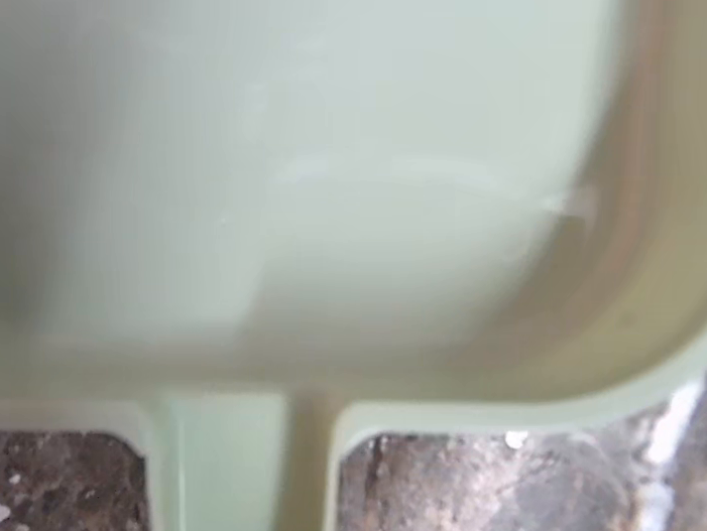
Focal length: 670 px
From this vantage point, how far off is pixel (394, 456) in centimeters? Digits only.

12.8

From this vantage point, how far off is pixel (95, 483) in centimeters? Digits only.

12.8

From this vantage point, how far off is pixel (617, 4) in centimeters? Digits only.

10.0

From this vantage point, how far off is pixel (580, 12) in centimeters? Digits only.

10.0

